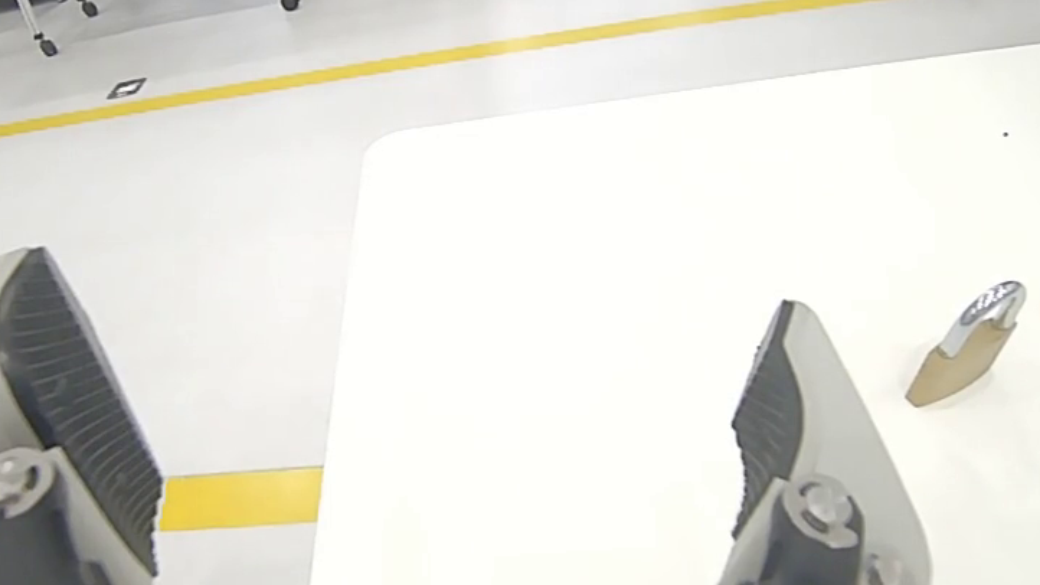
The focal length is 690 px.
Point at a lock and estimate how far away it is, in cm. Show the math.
Position in the image: (951, 375)
Endpoints: (921, 405), (1022, 284)
Span in pixels = sqrt((1022 - 921)^2 + (405 - 284)^2) = 158 px
True span: about 6.5 cm
Depth = focal length * true span / span in pixels = 690 * 6.5 / 158 = 28.4 cm
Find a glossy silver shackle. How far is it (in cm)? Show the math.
Position in the image: (1000, 303)
Endpoints: (949, 356), (1022, 284)
Span in pixels = sqrt((1022 - 949)^2 + (356 - 284)^2) = 103 px
True span: about 4.1 cm
Depth = focal length * true span / span in pixels = 690 * 4.1 / 103 = 27.5 cm
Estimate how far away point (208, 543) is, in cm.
111.3
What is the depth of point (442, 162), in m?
0.48
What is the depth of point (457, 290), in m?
0.40
